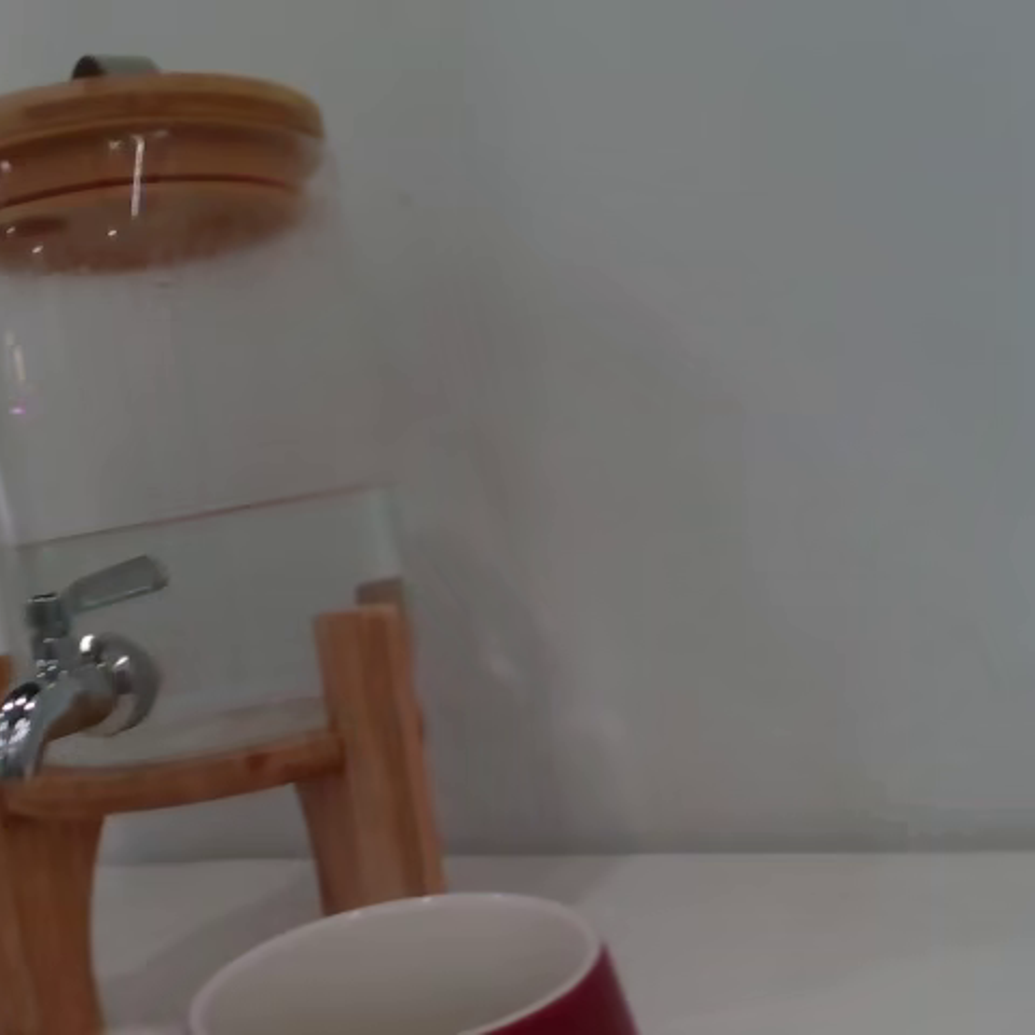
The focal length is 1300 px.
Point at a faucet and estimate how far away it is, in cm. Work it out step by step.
Location: (93, 684)
Opposite edges: (33, 657), (155, 693)
Span in pixels = sqrt((155 - 33)**2 + (693 - 657)**2) = 127 px
Actual span ~ 4.2 cm
Depth = focal length * actual span / span in pixels = 1300 * 4.2 / 127 = 43.0 cm
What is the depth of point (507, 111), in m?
0.56
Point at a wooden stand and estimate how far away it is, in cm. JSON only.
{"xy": [18, 842], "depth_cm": 46.5}
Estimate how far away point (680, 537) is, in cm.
55.8
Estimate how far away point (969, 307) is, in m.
0.50
